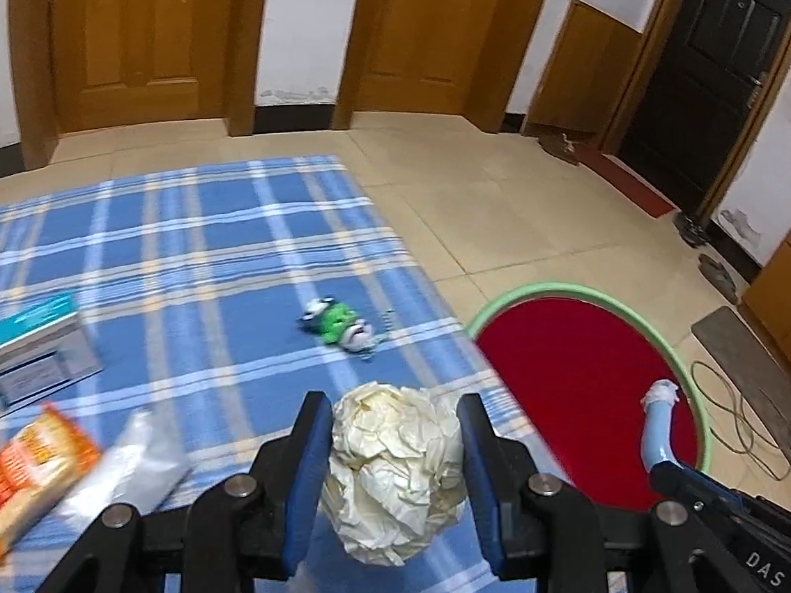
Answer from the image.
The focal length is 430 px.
To get rid of the part of the bin located at (584, 384) with a single half-width crop, which side should I cut away, right or left? right
If a second camera were placed far out along the first camera's view direction, facing back at it, which object would it see as closer, the green-and-white crumpled wrapper or the crumpled cream paper ball? the green-and-white crumpled wrapper
Rebuilding this photo as paper cutout layers, should the crumpled cream paper ball be placed behind the green-and-white crumpled wrapper? no
